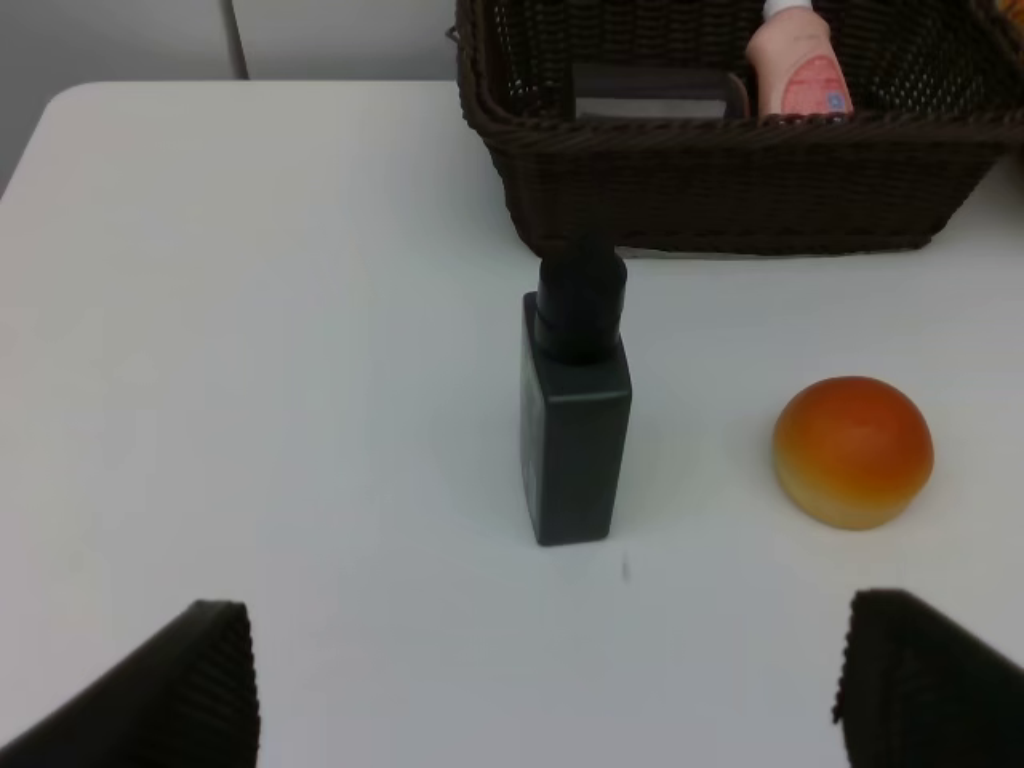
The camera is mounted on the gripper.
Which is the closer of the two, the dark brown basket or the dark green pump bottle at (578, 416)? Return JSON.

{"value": "dark green pump bottle"}

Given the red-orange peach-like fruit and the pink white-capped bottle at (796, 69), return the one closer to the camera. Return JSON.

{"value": "red-orange peach-like fruit"}

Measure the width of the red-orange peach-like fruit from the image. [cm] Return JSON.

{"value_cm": 6.7}

